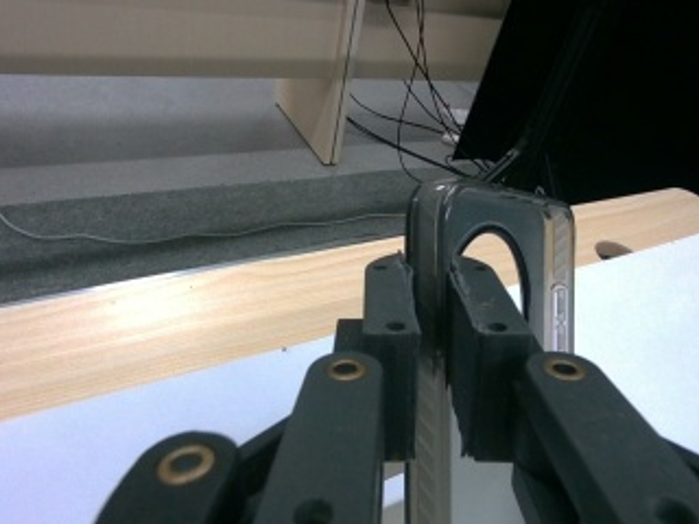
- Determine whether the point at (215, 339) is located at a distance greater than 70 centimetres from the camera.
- No
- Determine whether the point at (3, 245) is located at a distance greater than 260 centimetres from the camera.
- No
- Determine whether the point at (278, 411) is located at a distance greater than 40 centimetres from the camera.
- No
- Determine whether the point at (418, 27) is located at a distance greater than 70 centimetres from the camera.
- Yes
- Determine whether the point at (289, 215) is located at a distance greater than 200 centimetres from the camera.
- No
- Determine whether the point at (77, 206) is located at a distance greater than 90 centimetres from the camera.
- Yes
